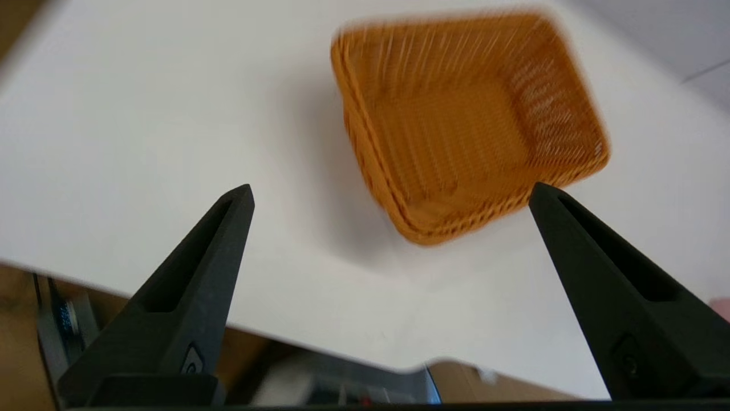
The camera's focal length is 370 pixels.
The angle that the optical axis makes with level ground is 66 degrees.
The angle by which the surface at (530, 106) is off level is 79 degrees.
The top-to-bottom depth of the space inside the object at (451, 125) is 8 cm.
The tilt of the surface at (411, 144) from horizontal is 1 degree.
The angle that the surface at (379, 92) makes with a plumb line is 24 degrees.
